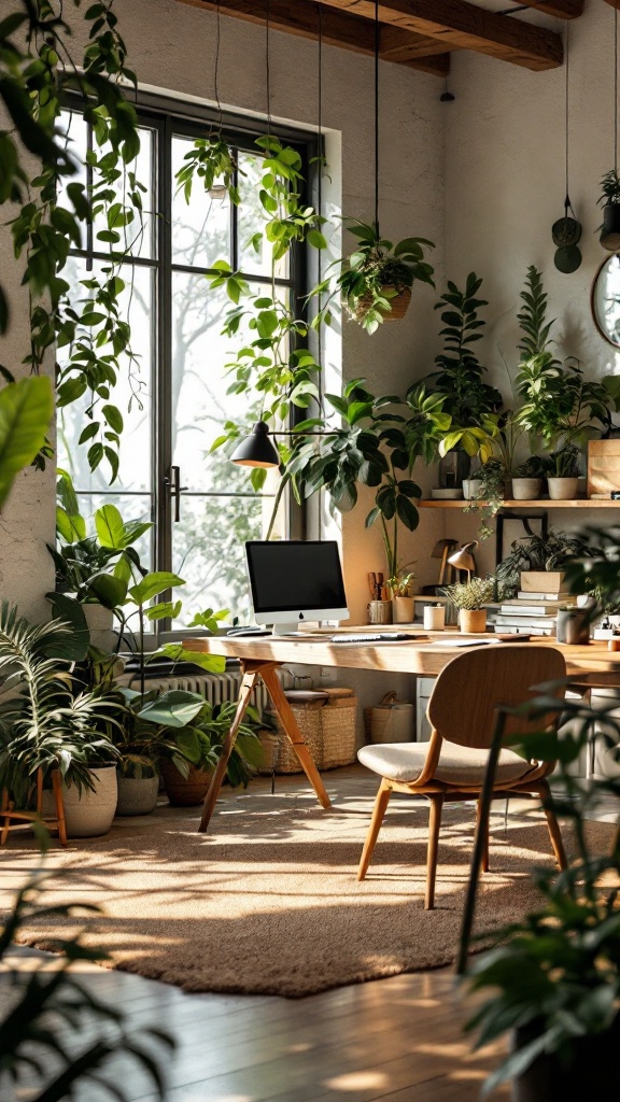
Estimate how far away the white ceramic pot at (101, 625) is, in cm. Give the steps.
Edges: (95, 603), (107, 653)
Real size ≈ 21.9 cm
Apparent size = √((107 - 95)² + (653 - 603)²) = 51 px
Focal length ≈ 1360 px
Depth = focal length × real size / apparent size = 1360 × 21.9 / 51 = 584.0 cm
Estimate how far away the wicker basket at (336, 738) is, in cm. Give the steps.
Edges: (338, 698), (339, 767)
Real size ≈ 36.3 cm
Apparent size = √((339 - 338)² + (767 - 698)²) = 69 px
Depth = focal length × real size / apparent size = 1360 × 36.3 / 69 = 715.5 cm
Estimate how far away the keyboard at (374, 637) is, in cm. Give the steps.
Edges: (330, 639), (416, 636)
Real size ≈ 34.1 cm
Apparent size = √((416 - 330)² + (639 - 636)²) = 86 px
Depth = focal length × real size / apparent size = 1360 × 34.1 / 86 = 539.3 cm
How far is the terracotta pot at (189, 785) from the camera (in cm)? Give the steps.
Edges: (160, 773), (212, 773)
Real size ≈ 23.2 cm
Apparent size = 212 - 160 = 52 px
Depth = focal length × real size / apparent size = 1360 × 23.2 / 52 = 606.8 cm
